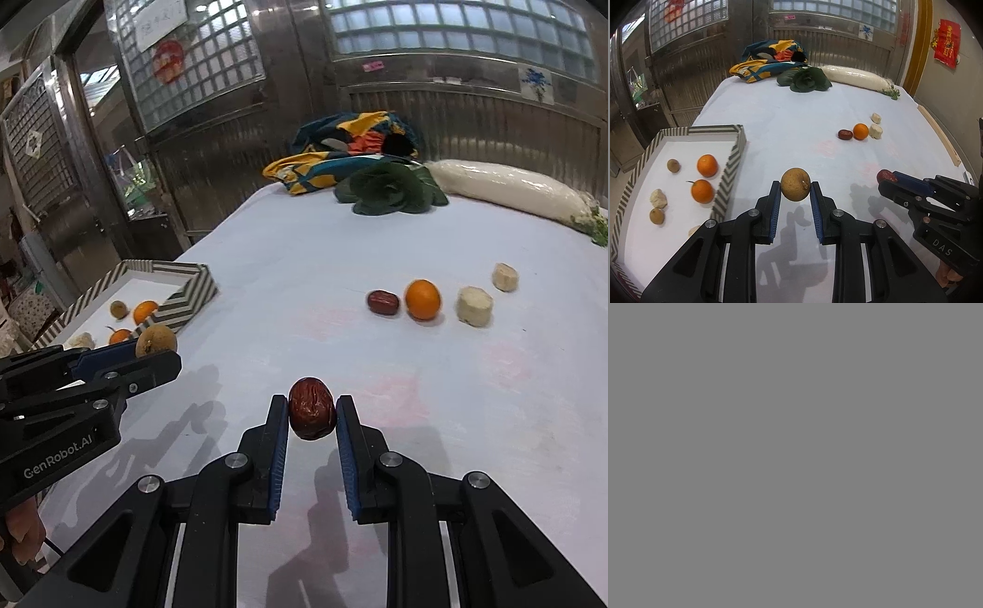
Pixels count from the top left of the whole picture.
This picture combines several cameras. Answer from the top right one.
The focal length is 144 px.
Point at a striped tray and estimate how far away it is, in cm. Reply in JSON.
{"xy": [731, 160], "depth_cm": 18.2}
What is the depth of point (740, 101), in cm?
35.9
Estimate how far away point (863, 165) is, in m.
0.220
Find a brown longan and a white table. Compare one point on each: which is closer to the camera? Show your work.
Brown longan: at (796, 187), depth ≈ 10.9 cm
White table: at (796, 121), depth ≈ 29.4 cm
Depths: 10.9 < 29.4
Closer: brown longan
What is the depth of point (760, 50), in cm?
49.2
